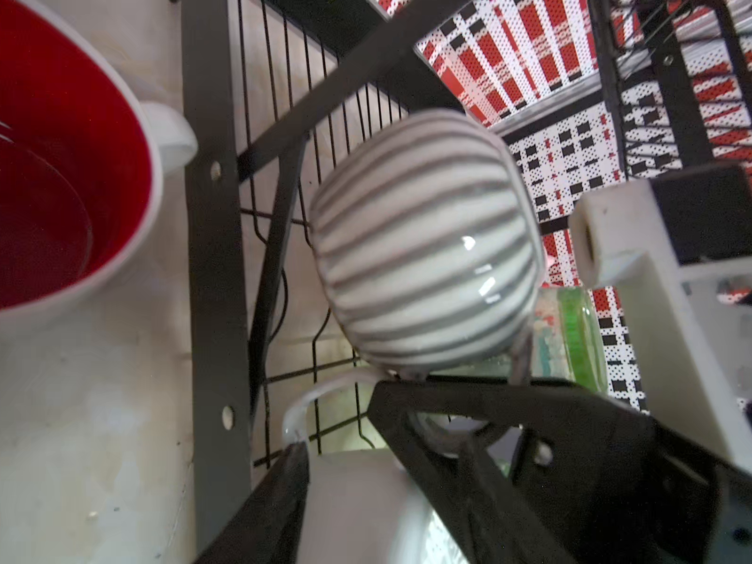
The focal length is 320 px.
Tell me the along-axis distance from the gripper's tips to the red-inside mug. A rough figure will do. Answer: 7 cm
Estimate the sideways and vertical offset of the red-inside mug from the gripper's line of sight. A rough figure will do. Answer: 13 cm to the left, then 7 cm up
